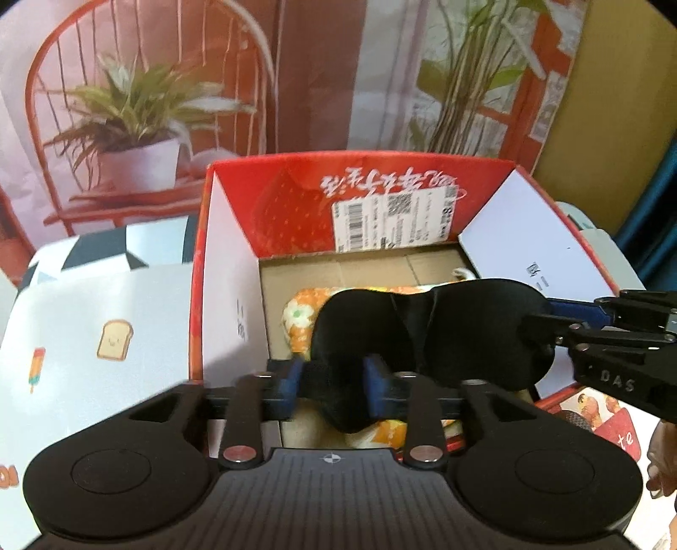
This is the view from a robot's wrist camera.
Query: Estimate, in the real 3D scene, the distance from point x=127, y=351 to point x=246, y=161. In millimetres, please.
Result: 200 millimeters
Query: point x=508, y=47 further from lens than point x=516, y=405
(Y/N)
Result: Y
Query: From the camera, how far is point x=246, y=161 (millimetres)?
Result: That's 219 millimeters.
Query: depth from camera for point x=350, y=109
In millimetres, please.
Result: That's 394 millimeters.
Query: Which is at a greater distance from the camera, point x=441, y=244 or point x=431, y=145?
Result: Point x=431, y=145 is further away.
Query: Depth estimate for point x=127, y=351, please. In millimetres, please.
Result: The camera is 243 millimeters from point x=127, y=351.
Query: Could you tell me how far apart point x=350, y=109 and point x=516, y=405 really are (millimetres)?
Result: Somewhere around 426 millimeters.
